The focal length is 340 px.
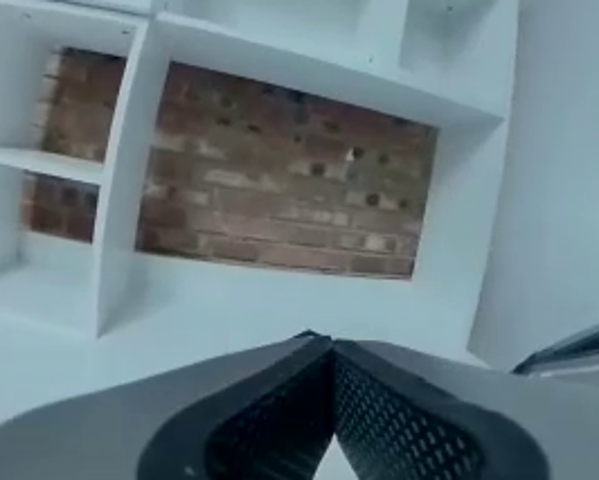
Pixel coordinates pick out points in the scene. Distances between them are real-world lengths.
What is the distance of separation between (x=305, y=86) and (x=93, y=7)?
436 millimetres

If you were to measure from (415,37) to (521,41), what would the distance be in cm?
48.0

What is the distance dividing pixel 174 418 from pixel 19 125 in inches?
29.87

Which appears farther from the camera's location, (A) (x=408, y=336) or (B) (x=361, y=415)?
(A) (x=408, y=336)

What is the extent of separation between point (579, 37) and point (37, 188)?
1.488 meters

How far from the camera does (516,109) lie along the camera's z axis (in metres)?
0.910

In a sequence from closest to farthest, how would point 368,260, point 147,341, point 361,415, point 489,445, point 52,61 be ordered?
point 489,445 < point 361,415 < point 147,341 < point 52,61 < point 368,260

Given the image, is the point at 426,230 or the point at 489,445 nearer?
the point at 489,445

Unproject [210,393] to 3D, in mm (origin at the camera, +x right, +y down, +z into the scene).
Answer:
(-21, 36, 79)

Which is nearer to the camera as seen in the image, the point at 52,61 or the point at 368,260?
the point at 52,61

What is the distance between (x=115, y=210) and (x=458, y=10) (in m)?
0.912

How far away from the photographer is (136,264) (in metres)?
0.724

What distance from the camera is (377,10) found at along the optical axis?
56.8 cm

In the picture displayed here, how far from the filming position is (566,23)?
27.39 inches

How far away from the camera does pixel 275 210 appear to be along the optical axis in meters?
0.858

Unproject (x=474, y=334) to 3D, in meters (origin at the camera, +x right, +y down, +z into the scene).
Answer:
(0.571, 0.337, 1.069)

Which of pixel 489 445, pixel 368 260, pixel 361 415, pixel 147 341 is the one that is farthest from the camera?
pixel 368 260

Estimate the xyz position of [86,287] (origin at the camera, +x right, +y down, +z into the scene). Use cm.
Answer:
(-42.2, 10.7, 64.6)

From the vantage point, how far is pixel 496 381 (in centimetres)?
7.4

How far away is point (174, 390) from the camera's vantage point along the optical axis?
3.15 inches

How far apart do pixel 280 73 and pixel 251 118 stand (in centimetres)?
19.3

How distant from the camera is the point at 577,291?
721 millimetres

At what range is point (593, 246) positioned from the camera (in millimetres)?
681
